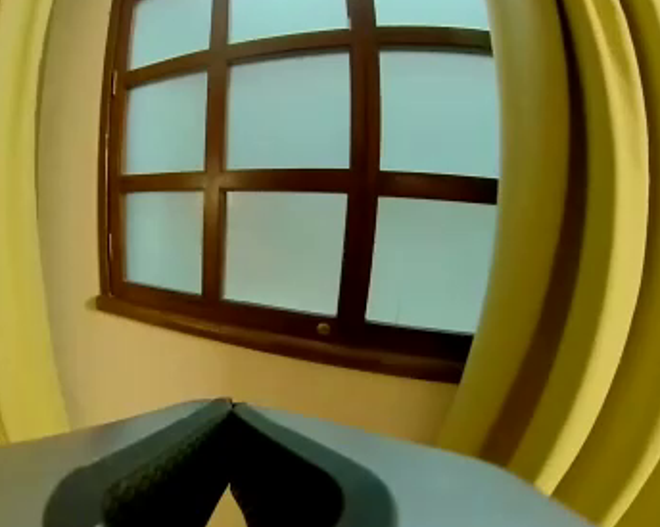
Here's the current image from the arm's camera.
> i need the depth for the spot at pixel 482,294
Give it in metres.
about 0.506m
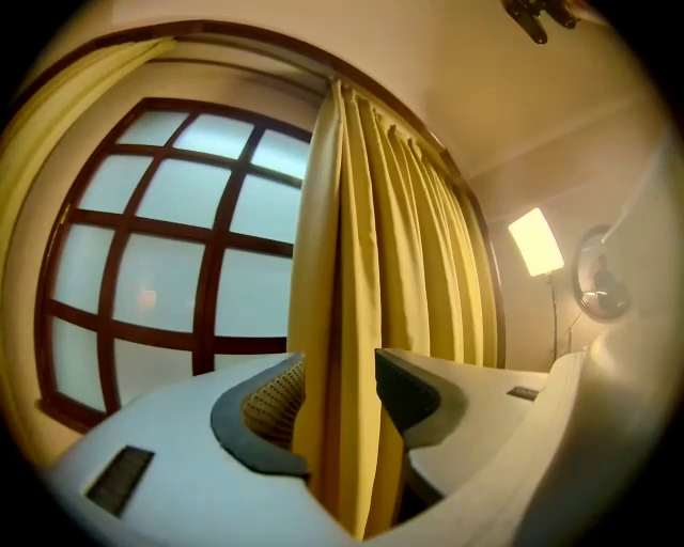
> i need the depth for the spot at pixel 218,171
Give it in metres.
about 0.352m
